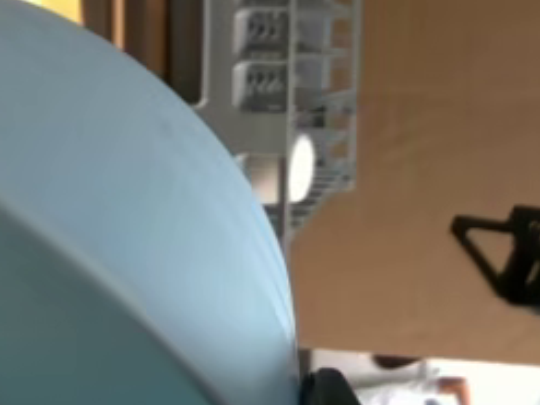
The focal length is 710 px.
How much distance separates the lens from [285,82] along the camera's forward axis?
53.3 cm

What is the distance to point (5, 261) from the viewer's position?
0.137m

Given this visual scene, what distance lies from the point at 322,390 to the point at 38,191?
1.54 inches

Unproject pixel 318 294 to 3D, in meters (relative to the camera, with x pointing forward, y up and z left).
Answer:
(1.148, -0.145, -0.077)

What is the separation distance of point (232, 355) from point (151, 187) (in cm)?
2.1

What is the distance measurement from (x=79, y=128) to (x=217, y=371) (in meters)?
0.030

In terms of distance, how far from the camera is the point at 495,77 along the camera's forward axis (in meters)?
1.031

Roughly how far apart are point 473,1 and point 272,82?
60.4 centimetres

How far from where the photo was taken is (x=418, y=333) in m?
1.124

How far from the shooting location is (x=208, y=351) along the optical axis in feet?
0.225

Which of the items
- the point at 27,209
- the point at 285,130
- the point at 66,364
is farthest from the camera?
the point at 285,130

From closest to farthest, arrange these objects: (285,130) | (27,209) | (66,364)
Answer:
1. (27,209)
2. (66,364)
3. (285,130)

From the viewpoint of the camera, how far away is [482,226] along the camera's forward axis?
578 mm

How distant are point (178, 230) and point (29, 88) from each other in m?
0.022

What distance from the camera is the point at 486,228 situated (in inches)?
22.82

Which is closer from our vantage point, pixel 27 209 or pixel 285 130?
pixel 27 209

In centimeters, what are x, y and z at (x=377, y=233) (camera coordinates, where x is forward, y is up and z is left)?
(111.0, -4.7, -16.7)

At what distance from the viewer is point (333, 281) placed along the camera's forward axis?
3.735 ft

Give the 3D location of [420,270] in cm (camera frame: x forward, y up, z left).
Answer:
(110.6, -10.4, -23.4)

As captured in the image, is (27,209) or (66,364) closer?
(27,209)

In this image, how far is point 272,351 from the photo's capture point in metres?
0.081
